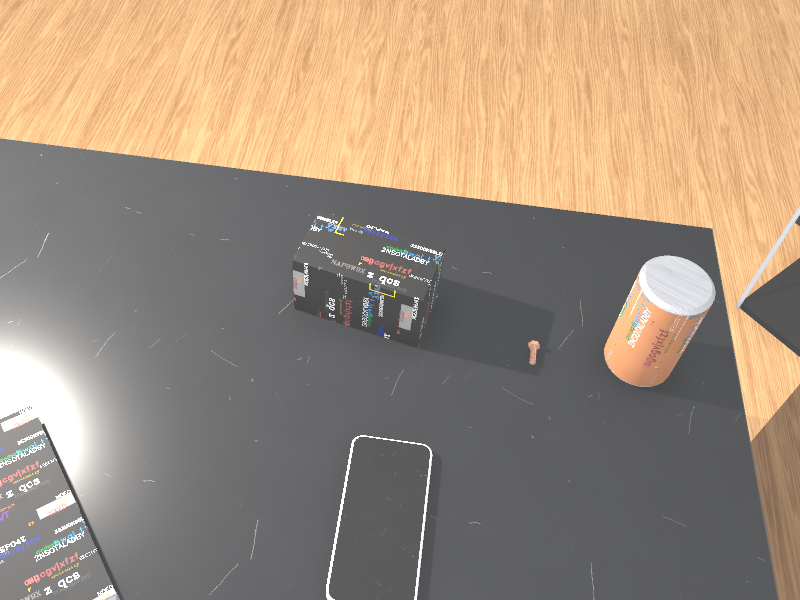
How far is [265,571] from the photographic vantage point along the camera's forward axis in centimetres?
65.7

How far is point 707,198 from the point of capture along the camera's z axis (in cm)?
208.5

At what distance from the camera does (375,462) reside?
2.339 ft

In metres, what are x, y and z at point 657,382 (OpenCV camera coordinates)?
(0.243, 0.078, 0.784)

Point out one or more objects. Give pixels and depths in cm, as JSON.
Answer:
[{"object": "can", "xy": [658, 320], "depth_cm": 71.1}]

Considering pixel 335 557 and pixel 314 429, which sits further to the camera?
pixel 314 429

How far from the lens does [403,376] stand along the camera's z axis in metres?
0.779

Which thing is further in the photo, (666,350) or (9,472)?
(666,350)

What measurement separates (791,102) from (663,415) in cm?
192.2

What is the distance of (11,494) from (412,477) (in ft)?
1.064

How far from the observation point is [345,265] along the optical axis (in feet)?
2.489

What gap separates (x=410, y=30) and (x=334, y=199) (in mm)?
1668

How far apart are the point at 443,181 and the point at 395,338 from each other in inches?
51.25

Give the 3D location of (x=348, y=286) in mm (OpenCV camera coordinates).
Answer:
(-47, -12, 761)

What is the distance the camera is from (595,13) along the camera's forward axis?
8.397 ft

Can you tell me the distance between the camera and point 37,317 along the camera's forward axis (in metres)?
0.789

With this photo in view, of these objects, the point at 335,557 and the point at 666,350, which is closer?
the point at 335,557

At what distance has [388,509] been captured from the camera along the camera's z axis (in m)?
0.688
